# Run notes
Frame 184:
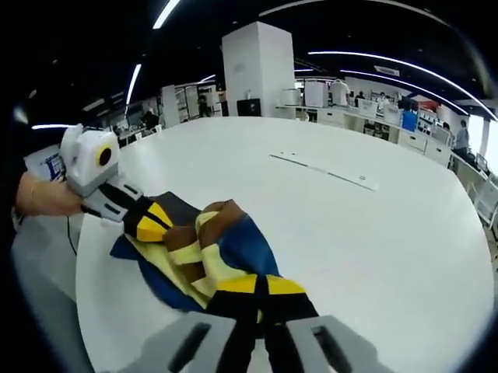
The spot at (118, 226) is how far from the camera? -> 0.24 m
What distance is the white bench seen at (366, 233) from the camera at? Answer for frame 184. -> 0.20 m
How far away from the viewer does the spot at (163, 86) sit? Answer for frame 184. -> 4.21 m
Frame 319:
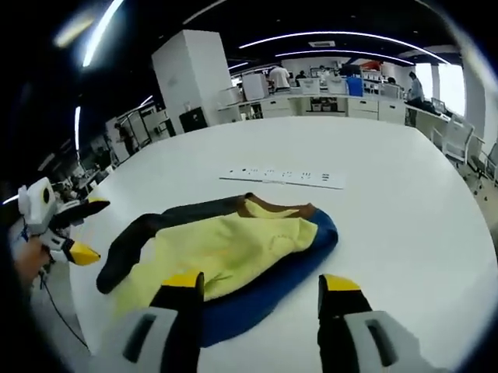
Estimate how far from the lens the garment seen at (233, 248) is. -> 0.20 m
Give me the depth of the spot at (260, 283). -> 0.18 m
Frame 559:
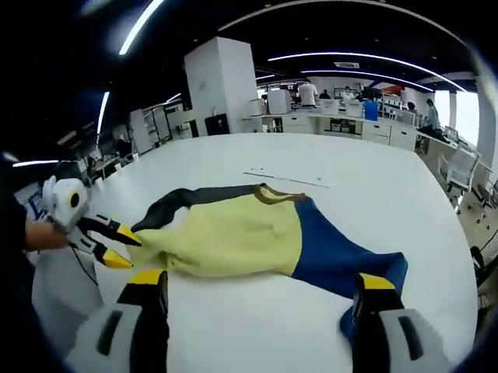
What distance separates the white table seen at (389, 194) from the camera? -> 0.34 m
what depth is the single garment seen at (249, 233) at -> 0.31 m
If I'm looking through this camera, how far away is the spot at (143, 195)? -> 0.56 m
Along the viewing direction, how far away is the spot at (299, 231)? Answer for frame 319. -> 0.20 m
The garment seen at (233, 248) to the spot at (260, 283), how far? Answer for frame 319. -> 0.05 m
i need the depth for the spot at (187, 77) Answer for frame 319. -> 1.93 m
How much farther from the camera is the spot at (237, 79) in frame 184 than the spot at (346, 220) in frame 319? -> 2.18 m
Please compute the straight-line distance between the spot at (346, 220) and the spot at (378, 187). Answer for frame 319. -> 0.13 m
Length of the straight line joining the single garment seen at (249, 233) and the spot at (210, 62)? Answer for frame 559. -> 3.17 m
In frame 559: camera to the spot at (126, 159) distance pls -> 3.58 m
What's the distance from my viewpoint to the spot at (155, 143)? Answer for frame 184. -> 0.86 m
